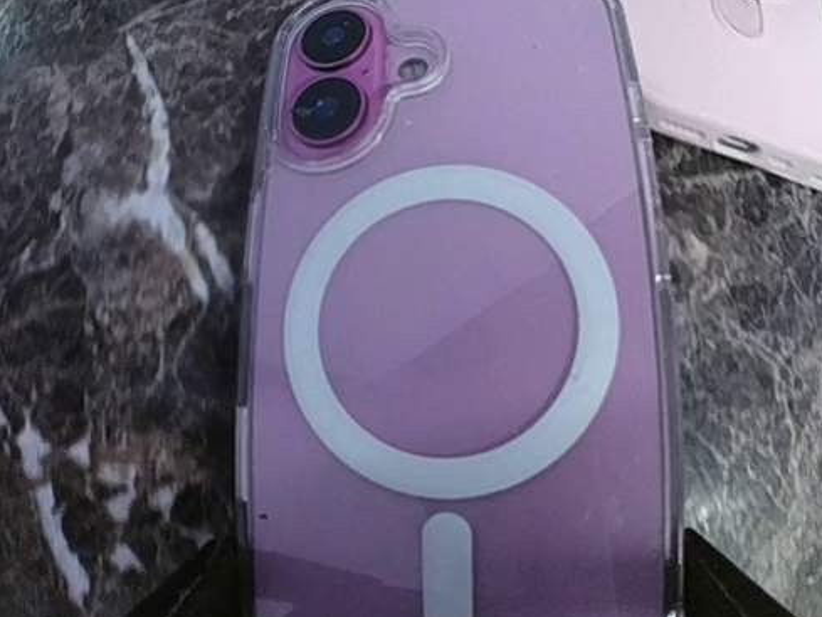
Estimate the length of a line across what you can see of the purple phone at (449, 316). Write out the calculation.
Physical size ≈ 7.2 cm
Edges: (242, 316), (668, 316)
Size in the image = 668 - 242 = 426 px
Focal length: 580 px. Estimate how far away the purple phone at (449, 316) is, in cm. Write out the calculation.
Depth = focal length × physical size / size in the image = 580 × 7.2 / 426 = 9.8 cm
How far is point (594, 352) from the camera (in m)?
0.09
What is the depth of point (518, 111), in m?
0.10
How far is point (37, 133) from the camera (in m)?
0.11
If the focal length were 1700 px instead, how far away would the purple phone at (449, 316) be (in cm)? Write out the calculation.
Depth = focal length × physical size / size in the image = 1700 × 7.2 / 426 = 28.7 cm
